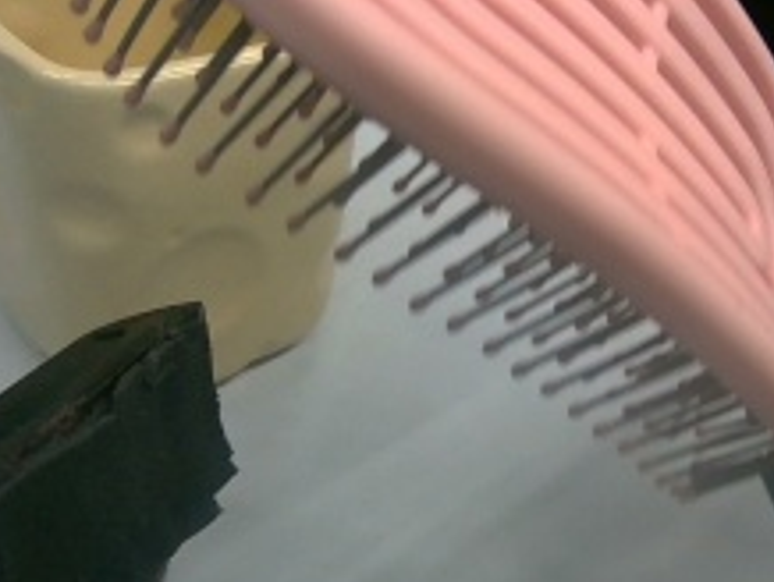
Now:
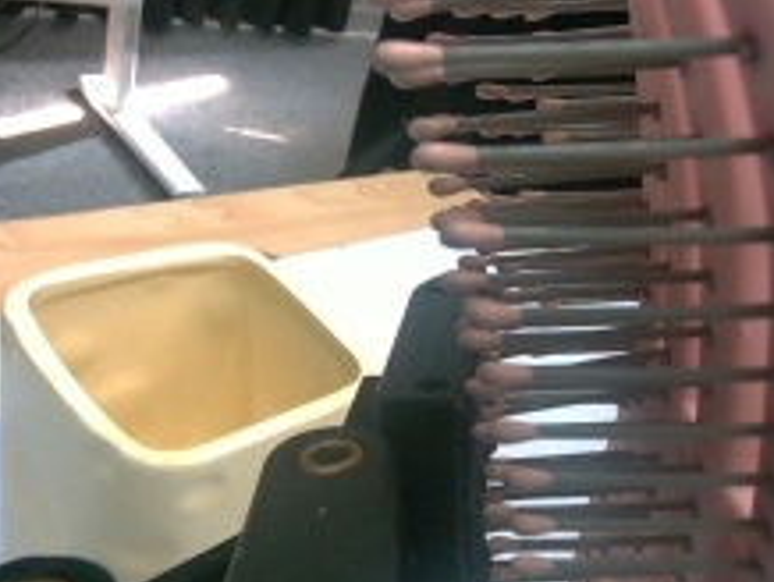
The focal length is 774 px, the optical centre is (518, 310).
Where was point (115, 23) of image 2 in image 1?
out of view
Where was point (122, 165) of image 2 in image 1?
hidden
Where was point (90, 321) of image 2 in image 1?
out of view
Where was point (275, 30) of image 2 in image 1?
out of view
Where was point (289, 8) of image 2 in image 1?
out of view
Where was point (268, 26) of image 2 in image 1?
out of view
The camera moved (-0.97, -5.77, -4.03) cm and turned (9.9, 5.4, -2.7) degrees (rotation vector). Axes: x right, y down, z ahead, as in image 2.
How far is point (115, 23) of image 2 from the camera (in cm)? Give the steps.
Match in image 1: out of view, so can't triangulate
Depth ≈ 157.5 cm
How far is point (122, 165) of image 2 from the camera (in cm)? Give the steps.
Match in image 1: hidden, so can't triangulate
Depth ≈ 154.8 cm
